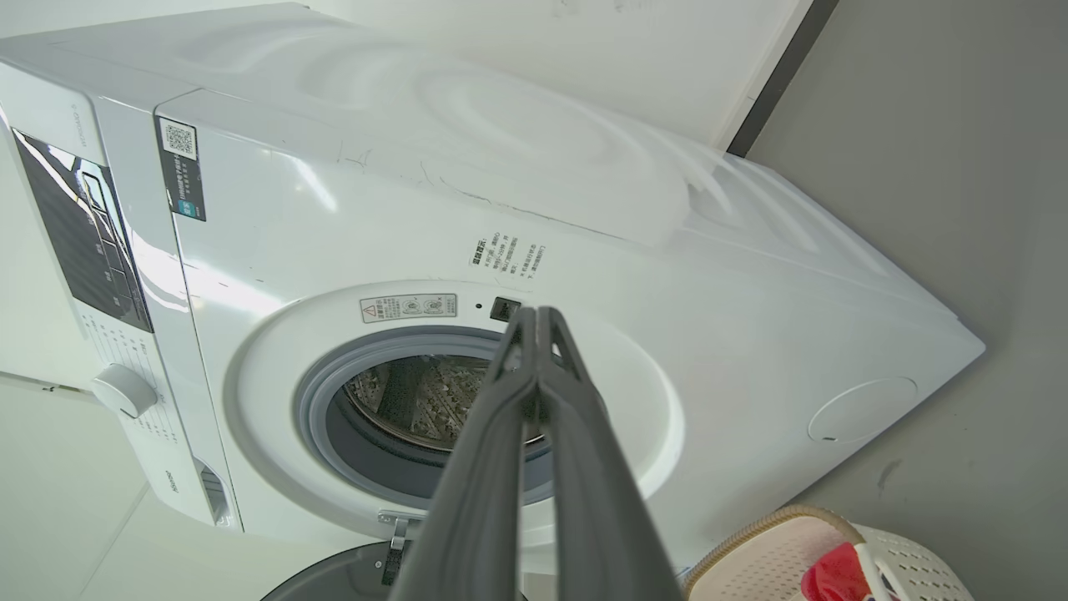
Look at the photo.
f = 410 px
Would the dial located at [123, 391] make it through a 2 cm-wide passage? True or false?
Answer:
false
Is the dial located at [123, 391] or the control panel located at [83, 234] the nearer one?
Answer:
control panel
